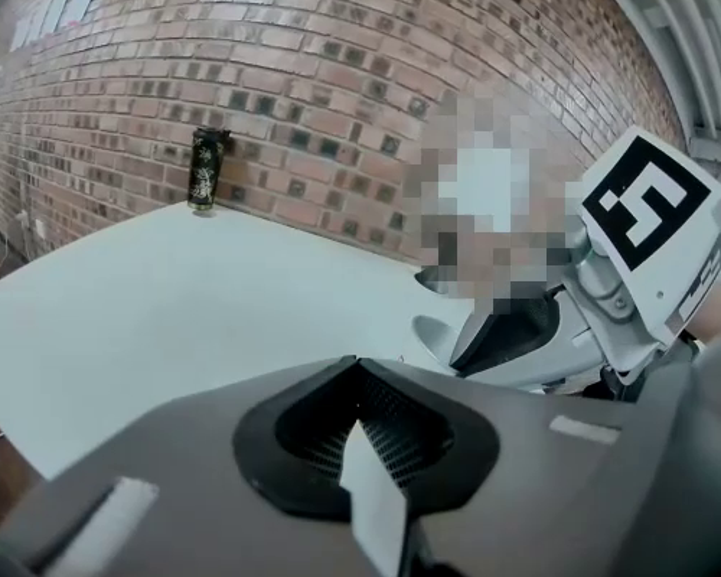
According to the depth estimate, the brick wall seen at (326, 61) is 352 mm from the camera.
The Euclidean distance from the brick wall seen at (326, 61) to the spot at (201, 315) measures 605 mm.
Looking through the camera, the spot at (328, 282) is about 402 mm away.
